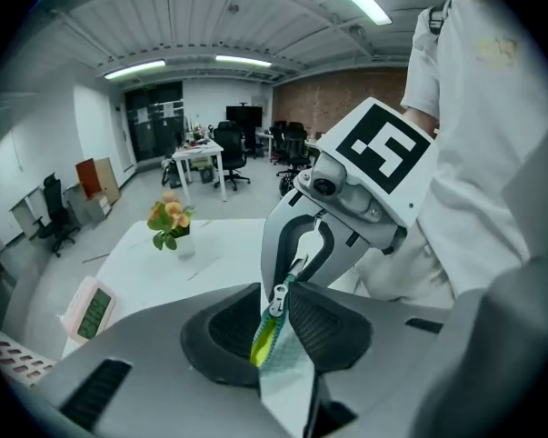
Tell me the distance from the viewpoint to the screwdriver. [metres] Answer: not in view
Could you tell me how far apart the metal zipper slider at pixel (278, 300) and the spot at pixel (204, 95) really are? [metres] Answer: ~4.91 metres
